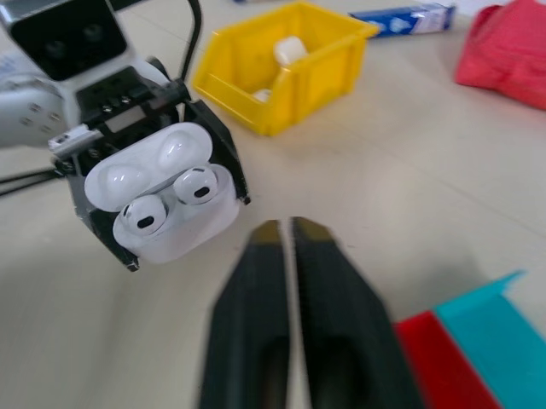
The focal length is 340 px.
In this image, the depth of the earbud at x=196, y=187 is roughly 0.145m.
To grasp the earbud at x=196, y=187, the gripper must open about 0.018m.
